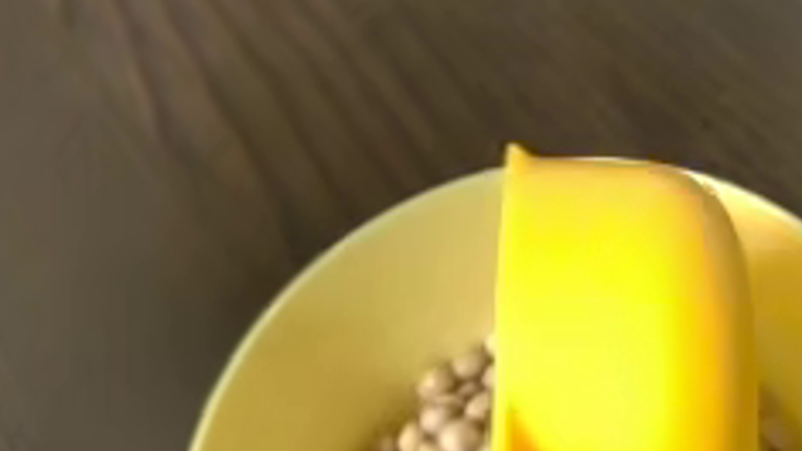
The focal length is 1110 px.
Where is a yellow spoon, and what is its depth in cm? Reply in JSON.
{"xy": [626, 377], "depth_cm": 10.7}
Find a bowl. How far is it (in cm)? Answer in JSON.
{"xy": [383, 309], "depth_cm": 20.3}
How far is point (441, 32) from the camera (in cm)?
32.5
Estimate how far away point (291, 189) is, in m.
0.312
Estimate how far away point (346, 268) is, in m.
0.194
